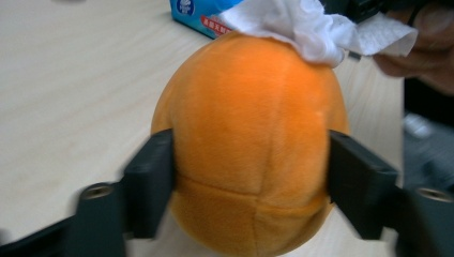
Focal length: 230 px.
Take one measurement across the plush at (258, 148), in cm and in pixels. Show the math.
Real size ≈ 7.4 cm
Edge pixels: (152, 126), (327, 163)
Size in pixels = √((327 - 152)² + (163 - 126)²) = 179 px
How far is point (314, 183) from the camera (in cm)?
8.0
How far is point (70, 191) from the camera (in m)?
0.160
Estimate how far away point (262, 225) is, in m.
0.077
